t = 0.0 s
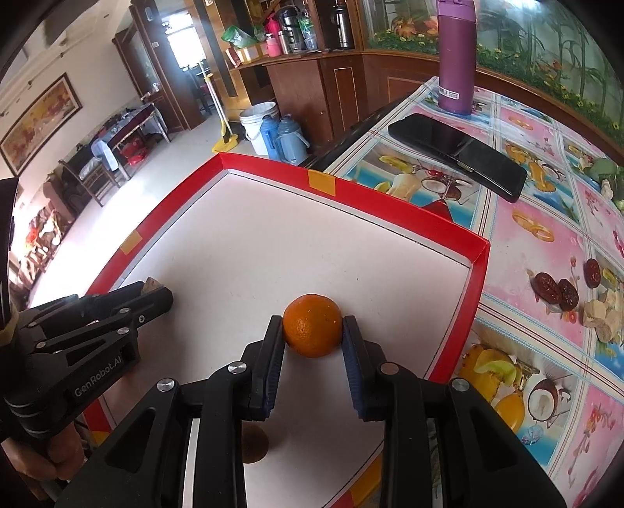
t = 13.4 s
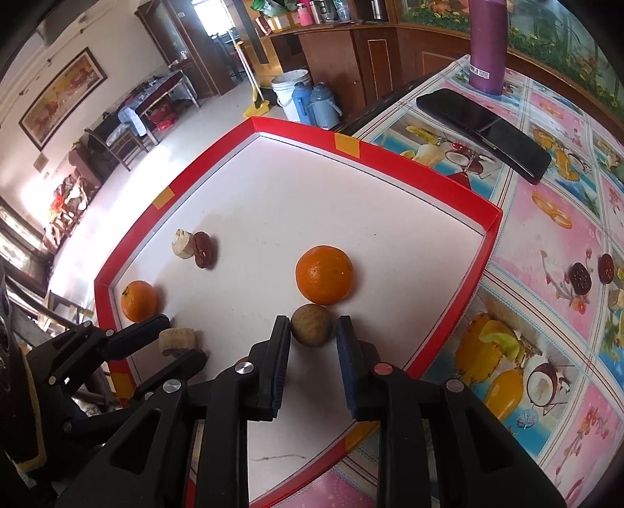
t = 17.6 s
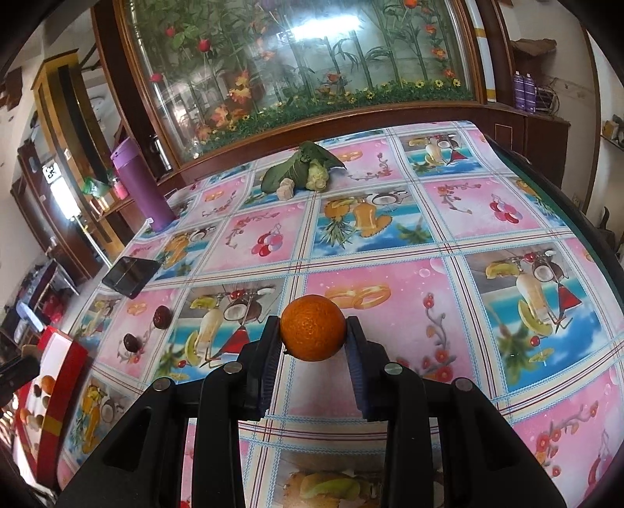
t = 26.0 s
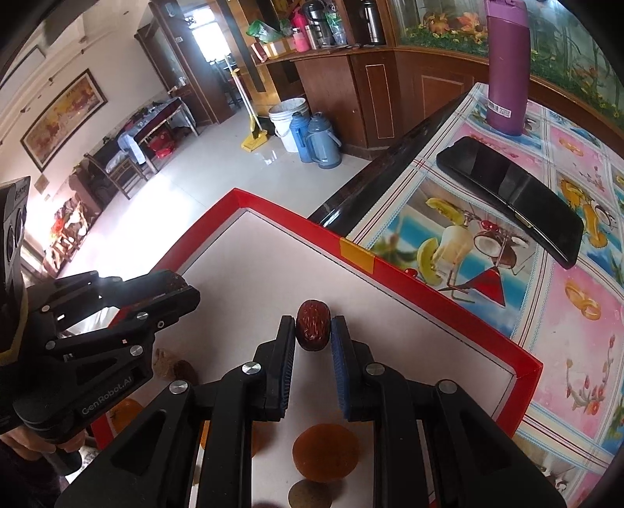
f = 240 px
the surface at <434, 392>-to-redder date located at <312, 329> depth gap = 0.050 m
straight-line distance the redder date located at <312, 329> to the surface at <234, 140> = 2.656 m
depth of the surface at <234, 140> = 2.260 m
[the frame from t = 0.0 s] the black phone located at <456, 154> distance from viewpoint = 0.200 m
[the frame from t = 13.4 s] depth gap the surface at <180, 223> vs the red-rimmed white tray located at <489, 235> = 0.102 m
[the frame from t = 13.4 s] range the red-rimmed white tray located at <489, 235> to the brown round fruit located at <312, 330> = 0.115 m
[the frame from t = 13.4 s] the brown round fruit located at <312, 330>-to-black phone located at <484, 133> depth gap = 0.060 m
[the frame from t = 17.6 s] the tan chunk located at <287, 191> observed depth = 0.351 m
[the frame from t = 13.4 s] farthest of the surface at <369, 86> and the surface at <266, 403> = The surface at <369, 86>
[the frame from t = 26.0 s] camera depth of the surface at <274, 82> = 1.452 m
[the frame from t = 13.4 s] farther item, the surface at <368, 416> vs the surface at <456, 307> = The surface at <456, 307>
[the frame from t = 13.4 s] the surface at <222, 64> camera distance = 2.368 m
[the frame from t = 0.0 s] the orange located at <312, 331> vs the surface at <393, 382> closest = The surface at <393, 382>
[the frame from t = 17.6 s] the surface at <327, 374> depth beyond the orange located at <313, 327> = 0.044 m
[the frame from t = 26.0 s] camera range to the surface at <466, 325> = 0.098 m
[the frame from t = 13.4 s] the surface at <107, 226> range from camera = 1.888 m
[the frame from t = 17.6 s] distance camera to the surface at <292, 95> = 1.024 m
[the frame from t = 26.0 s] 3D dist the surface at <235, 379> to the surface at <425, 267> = 0.144 m
